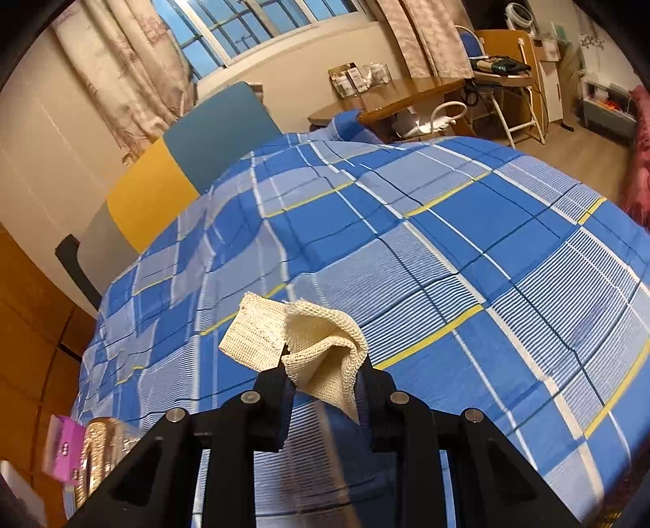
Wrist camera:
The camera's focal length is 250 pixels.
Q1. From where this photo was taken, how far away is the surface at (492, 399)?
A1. 0.14 m

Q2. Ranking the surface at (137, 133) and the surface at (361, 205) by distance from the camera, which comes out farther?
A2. the surface at (137, 133)

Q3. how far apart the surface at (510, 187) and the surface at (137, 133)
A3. 1.27 m

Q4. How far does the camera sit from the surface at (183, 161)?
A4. 0.73 m

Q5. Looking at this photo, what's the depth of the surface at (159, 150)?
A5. 0.70 m

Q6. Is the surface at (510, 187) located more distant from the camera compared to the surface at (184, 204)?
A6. no

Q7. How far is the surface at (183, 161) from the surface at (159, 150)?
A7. 0.12 m

